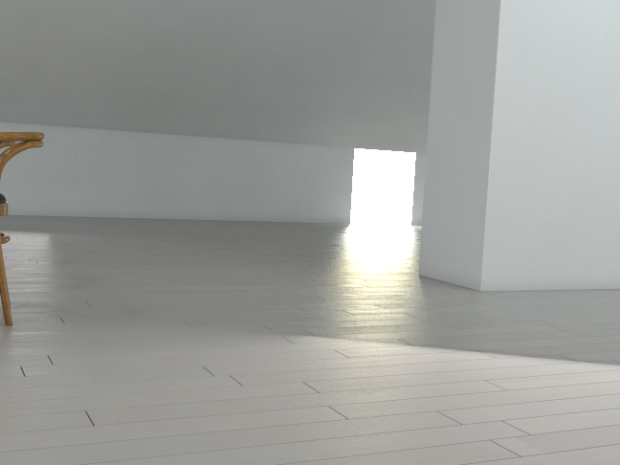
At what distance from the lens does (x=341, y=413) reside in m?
2.29

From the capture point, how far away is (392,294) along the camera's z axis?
4544mm

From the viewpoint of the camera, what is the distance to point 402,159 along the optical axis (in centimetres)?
2340

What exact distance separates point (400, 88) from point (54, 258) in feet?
16.3

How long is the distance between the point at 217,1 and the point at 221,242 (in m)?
2.26

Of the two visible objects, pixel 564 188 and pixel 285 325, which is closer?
pixel 285 325

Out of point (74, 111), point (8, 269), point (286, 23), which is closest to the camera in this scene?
point (8, 269)

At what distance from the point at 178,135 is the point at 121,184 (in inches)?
31.2

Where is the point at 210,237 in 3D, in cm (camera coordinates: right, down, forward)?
(-84, 5, 733)

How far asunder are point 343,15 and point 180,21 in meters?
1.53

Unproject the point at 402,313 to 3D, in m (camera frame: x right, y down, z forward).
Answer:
(0.43, 0.38, 3.95)

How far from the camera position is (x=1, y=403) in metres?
2.27

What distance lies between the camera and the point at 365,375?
8.94 ft

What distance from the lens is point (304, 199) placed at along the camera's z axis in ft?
32.4

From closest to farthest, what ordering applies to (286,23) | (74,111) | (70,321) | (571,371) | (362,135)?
(571,371), (70,321), (286,23), (74,111), (362,135)

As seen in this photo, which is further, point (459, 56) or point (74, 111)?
point (74, 111)

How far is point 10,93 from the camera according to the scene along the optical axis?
27.0 feet

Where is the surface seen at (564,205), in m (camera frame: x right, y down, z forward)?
(1.54, -0.17, 5.02)

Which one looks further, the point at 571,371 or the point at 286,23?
the point at 286,23

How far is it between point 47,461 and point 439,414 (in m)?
1.02

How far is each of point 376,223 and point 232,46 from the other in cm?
1564

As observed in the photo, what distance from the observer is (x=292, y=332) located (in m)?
3.38

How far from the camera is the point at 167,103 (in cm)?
876
